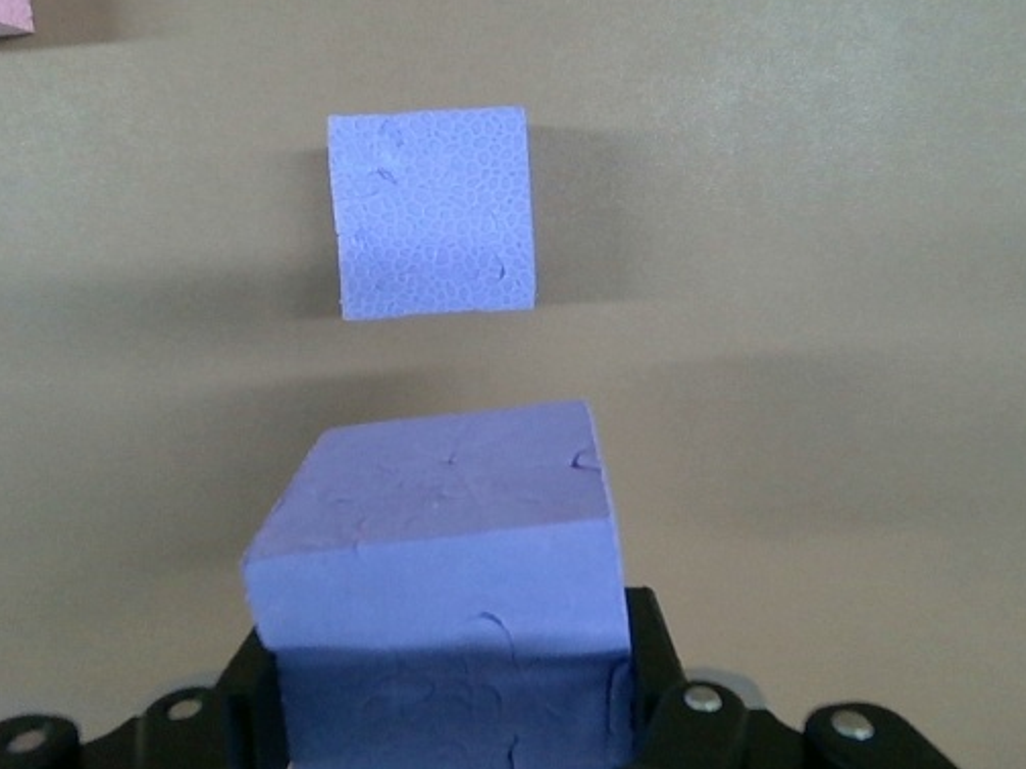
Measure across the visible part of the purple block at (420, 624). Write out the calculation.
Real size ≈ 5.9 cm
Edges: (267, 642), (623, 601)
Size in pixels = √((623 − 267)² + (642 − 601)²) = 358 px
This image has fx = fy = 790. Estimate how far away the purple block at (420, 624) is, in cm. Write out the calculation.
Depth = focal length × real size / size in pixels = 790 × 5.9 / 358 = 13.0 cm
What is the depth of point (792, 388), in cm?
30.7
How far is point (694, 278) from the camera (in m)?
0.300
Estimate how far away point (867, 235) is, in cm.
29.7
